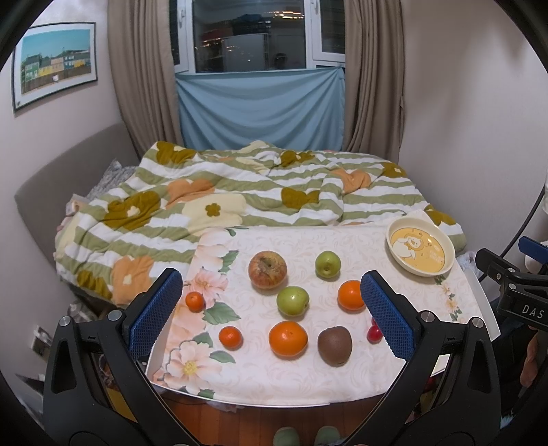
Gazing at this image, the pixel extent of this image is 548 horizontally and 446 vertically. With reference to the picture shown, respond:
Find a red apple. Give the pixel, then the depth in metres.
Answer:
(267, 268), 0.362 metres

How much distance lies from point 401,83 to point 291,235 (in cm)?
143.4

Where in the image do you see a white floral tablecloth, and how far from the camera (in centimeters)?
[274,374], 25.1 centimeters

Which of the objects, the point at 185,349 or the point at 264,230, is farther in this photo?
the point at 264,230

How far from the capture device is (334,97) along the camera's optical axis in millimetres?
1422

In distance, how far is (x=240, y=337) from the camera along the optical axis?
0.950 feet

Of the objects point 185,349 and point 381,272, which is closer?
point 185,349

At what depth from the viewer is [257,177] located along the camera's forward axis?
3.492 feet

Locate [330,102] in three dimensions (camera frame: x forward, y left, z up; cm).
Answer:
(144.8, -44.8, 83.4)

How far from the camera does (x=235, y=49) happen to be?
48.38 inches

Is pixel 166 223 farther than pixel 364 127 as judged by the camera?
No

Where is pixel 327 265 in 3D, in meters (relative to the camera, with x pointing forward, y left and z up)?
(0.380, -0.104, -0.104)

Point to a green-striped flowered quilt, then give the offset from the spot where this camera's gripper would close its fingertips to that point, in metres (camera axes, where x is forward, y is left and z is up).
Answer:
[240, 199], offset (0.777, 0.140, 0.081)

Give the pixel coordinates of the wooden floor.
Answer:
(274, 422)

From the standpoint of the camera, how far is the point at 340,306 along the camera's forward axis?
346 mm

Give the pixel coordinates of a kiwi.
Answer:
(335,345)

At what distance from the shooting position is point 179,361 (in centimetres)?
26.0

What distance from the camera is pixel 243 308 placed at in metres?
0.354

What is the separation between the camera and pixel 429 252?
0.414 metres

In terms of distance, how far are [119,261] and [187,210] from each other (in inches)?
14.92

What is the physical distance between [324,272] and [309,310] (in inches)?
3.15

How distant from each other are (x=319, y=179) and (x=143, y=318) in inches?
41.62
